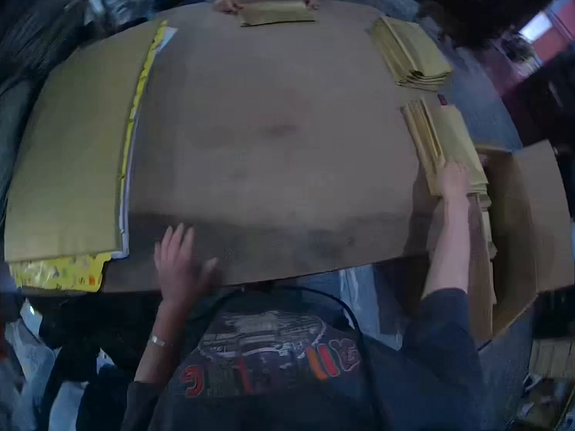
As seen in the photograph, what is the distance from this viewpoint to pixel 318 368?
19.5 centimetres

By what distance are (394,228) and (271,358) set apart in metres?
0.381

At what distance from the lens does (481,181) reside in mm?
437

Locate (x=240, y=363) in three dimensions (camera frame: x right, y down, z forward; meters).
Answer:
(-0.050, 0.152, 0.206)

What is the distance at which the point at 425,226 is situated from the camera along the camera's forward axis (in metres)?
0.478

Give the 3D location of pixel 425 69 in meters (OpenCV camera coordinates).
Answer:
(0.408, -0.443, 0.518)

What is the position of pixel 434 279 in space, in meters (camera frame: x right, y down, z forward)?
(0.252, 0.110, 0.339)

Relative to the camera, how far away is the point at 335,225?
0.468 meters

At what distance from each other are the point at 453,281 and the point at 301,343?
0.280m

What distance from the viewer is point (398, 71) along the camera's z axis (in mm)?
546

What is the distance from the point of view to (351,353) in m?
0.208

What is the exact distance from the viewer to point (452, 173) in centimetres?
40.5

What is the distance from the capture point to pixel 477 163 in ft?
1.506

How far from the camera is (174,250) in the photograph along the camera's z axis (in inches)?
14.75
